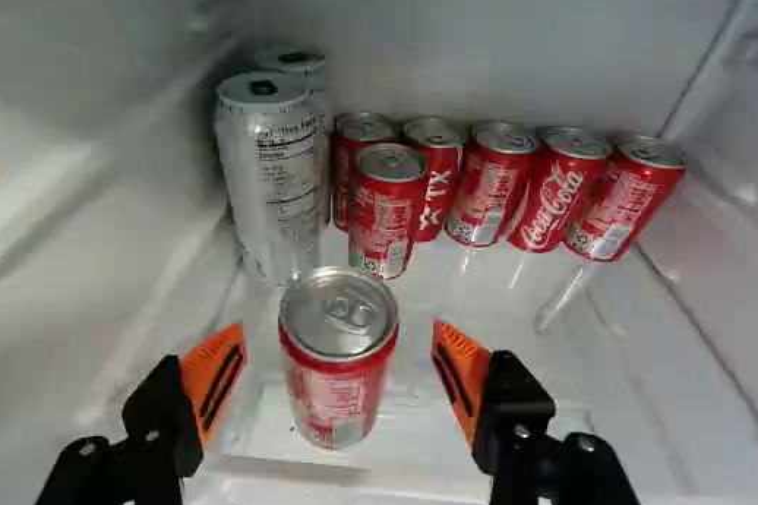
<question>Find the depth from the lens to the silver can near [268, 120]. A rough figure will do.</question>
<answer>19 cm</answer>
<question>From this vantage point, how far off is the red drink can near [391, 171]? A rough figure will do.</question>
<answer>25 cm</answer>
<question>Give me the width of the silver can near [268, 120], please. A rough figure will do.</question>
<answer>6 cm</answer>
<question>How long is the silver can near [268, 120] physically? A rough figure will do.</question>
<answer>15 cm</answer>
